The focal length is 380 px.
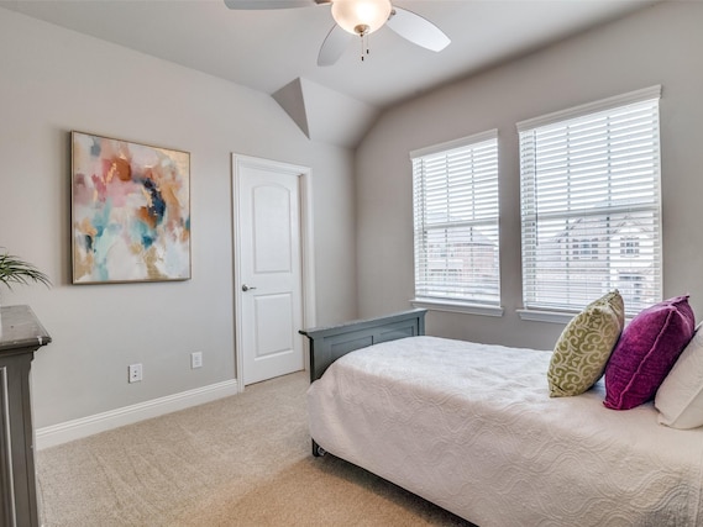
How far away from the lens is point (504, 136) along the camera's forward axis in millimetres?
3115

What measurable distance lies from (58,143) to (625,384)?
339cm

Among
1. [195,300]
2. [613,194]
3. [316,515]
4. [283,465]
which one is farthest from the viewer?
[195,300]

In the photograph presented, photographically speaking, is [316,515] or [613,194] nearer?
[316,515]

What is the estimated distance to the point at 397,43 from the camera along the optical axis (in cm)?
280

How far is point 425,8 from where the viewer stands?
2.39 m

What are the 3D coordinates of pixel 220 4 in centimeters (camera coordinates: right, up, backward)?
(-80, 158, -235)

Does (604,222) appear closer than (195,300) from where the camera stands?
Yes

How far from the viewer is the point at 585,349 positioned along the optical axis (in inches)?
58.7

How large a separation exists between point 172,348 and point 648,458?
3020mm

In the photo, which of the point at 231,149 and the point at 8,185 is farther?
the point at 231,149

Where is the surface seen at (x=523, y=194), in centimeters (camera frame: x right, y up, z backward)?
(139, 56, -302)

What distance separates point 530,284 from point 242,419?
96.6 inches

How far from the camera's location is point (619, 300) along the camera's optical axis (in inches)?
64.3

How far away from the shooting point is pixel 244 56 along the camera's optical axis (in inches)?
116

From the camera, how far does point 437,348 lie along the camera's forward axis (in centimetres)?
232

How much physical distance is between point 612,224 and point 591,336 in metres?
1.52

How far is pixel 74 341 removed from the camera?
261 centimetres

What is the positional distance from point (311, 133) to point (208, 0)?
66.1 inches

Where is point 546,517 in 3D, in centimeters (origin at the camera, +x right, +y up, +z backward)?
(67, -88, -129)

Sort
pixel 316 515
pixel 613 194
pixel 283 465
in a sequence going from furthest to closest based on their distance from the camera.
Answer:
pixel 613 194 → pixel 283 465 → pixel 316 515

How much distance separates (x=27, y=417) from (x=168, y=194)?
7.27 feet

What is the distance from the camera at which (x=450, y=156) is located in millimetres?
3542
